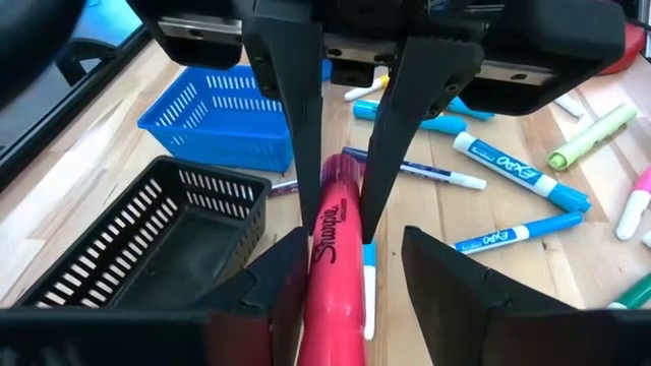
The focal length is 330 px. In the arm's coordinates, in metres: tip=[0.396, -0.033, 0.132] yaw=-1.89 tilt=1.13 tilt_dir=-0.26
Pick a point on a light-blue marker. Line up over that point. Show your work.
Light-blue marker: at (559, 223)
Spot straight below the gripper: (358, 243)
Offset right in the picture ≈ 0.154 m
Offset up in the picture ≈ 0.094 m
Picture right, in the arm's axes = (cos(yaw), sin(yaw)) = (cos(-1.89), sin(-1.89)) = (-0.314, -0.949)
Picture up, in the arm's axes = (-sin(yaw), cos(yaw)) = (0.949, -0.314)
Move = offset right × picture right + offset up × picture up = 0.154 × (-0.314, -0.949) + 0.094 × (0.949, -0.314) = (0.041, -0.176) m
Goal = tip + move = (0.396, -0.033) + (0.041, -0.176) = (0.437, -0.209) m
Length of the move = √(0.041² + (-0.176)²) = 0.181 m
Lined up to begin with (within 0.02 m)? 0.181 ≥ 0.02, so no
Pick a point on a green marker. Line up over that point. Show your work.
Green marker: at (566, 154)
Spot straight below the gripper: (358, 243)
Offset right in the picture ≈ 0.190 m
Offset up in the picture ≈ 0.163 m
Picture right, in the arm's axes = (cos(yaw), sin(yaw)) = (cos(-1.89), sin(-1.89)) = (-0.314, -0.949)
Picture up, in the arm's axes = (-sin(yaw), cos(yaw)) = (0.949, -0.314)
Move = offset right × picture right + offset up × picture up = 0.190 × (-0.314, -0.949) + 0.163 × (0.949, -0.314) = (0.095, -0.231) m
Goal = tip + move = (0.396, -0.033) + (0.095, -0.231) = (0.491, -0.264) m
Length of the move = √(0.095² + (-0.231)²) = 0.250 m
Lined up to begin with (within 0.02 m)? 0.250 ≥ 0.02, so no
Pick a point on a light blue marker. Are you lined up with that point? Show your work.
Light blue marker: at (564, 196)
Spot straight below the gripper: (358, 243)
Offset right in the picture ≈ 0.166 m
Offset up in the picture ≈ 0.116 m
Picture right, in the arm's axes = (cos(yaw), sin(yaw)) = (cos(-1.89), sin(-1.89)) = (-0.314, -0.949)
Picture up, in the arm's axes = (-sin(yaw), cos(yaw)) = (0.949, -0.314)
Move = offset right × picture right + offset up × picture up = 0.166 × (-0.314, -0.949) + 0.116 × (0.949, -0.314) = (0.058, -0.194) m
Goal = tip + move = (0.396, -0.033) + (0.058, -0.194) = (0.454, -0.227) m
Length of the move = √(0.058² + (-0.194)²) = 0.202 m
Lined up (within 0.02 m)? 0.202 ≥ 0.02, so no
